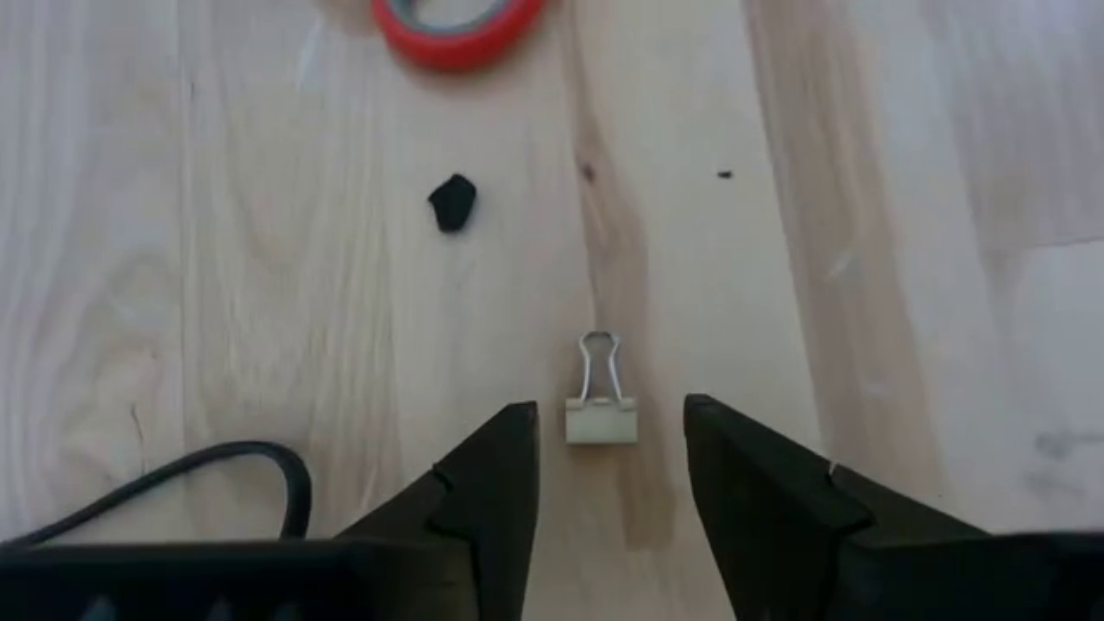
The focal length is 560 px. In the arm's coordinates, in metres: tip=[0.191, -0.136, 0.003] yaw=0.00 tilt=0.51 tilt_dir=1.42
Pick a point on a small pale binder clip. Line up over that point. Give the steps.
Small pale binder clip: at (602, 414)
Spot straight below the gripper: (592, 413)
Error right in the image: about 0.002 m
Error up in the image: about -0.001 m
Image right, in the arm's axes = (cos(yaw), sin(yaw)) = (cos(0.00), sin(0.00)) = (1.000, 0.000)
Image up, in the arm's axes = (-sin(yaw), cos(yaw)) = (0.000, 1.000)
Move = error right * image right + error up * image up = 0.002 * (1.000, 0.000) + (-0.001) * (0.000, 1.000) = (0.002, -0.001) m
Target = tip + move = (0.191, -0.136) + (0.002, -0.001) = (0.193, -0.137) m
Length of the move = sqrt(0.002^2 + (-0.001)^2) = 0.002 m
Lined up before moving (within 0.02 m)? 0.002 < 0.02, so yes
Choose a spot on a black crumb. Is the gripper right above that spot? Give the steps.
Black crumb: at (452, 200)
Spot straight below the gripper: (592, 413)
Error right in the image: about -0.034 m
Error up in the image: about 0.051 m
Image right, in the arm's axes = (cos(yaw), sin(yaw)) = (cos(0.00), sin(0.00)) = (1.000, 0.000)
Image up, in the arm's axes = (-sin(yaw), cos(yaw)) = (0.000, 1.000)
Move = error right * image right + error up * image up = -0.034 * (1.000, 0.000) + 0.051 * (0.000, 1.000) = (-0.034, 0.051) m
Target = tip + move = (0.191, -0.136) + (-0.034, 0.051) = (0.157, -0.085) m
Length of the move = sqrt((-0.034)^2 + 0.051^2) = 0.061 m
Lined up (within 0.02 m)? 0.061 >= 0.02, so no
